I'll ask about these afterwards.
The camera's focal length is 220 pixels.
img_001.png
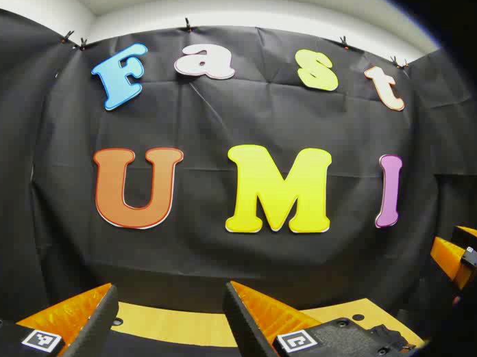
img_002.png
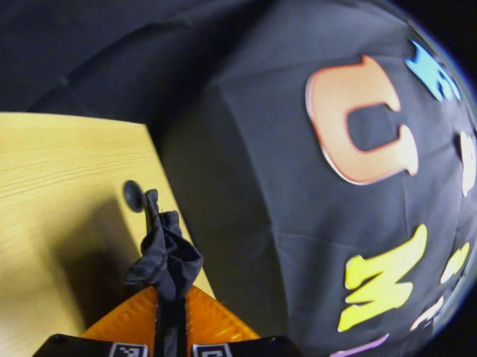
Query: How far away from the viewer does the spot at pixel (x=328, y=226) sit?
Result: Approx. 17.1 inches.
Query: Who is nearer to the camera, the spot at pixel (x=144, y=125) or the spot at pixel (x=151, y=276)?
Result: The spot at pixel (x=151, y=276).
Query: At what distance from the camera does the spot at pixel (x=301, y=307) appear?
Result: Approx. 18.7 inches.
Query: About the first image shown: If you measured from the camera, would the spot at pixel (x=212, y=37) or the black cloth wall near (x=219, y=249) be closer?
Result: The black cloth wall near (x=219, y=249).
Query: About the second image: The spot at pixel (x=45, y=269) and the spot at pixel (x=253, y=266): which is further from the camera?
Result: The spot at pixel (x=253, y=266).
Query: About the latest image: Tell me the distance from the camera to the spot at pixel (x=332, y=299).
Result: Approx. 18.5 inches.
